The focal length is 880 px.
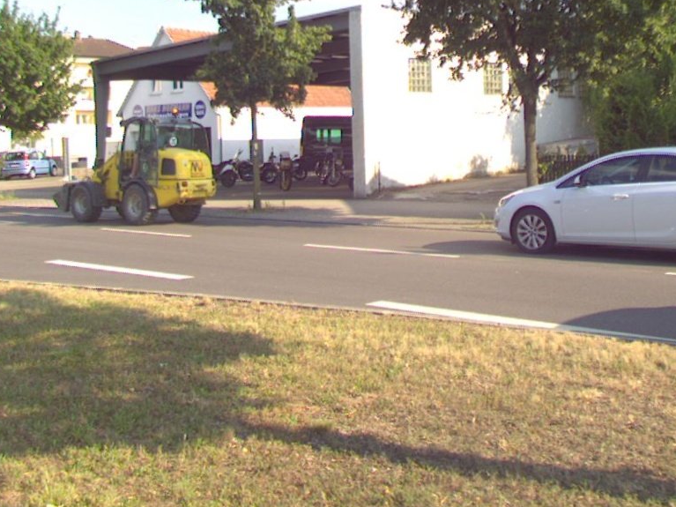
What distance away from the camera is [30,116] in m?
30.7

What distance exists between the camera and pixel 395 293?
938cm

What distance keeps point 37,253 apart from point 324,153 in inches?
984

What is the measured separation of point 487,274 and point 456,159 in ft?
53.2

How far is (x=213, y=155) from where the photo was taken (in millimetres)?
18651

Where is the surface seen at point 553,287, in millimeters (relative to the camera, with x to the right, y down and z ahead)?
(2308, 349, 9429)

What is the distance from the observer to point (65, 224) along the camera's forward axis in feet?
70.4

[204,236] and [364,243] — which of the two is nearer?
[364,243]

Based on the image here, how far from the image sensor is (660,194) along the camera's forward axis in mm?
11041

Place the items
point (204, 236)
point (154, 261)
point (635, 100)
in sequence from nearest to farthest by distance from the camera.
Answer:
point (154, 261) → point (204, 236) → point (635, 100)

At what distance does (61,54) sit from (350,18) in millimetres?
12449

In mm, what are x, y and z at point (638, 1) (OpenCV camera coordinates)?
(5153, -4165, 14518)

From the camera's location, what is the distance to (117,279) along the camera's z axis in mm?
10928

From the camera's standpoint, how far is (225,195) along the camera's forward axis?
1855 centimetres

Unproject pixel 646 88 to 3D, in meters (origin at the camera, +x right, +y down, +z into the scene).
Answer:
(8.14, -4.18, 22.57)

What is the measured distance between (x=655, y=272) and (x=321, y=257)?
461 cm

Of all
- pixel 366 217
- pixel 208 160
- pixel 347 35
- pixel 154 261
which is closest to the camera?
pixel 154 261

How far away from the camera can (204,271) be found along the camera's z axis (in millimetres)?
11687

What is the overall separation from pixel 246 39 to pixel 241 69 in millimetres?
825

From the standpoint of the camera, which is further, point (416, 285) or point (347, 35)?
point (347, 35)

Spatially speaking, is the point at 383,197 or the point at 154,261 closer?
the point at 154,261

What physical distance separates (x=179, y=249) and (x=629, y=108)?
1344 centimetres

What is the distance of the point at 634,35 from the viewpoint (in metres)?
14.8
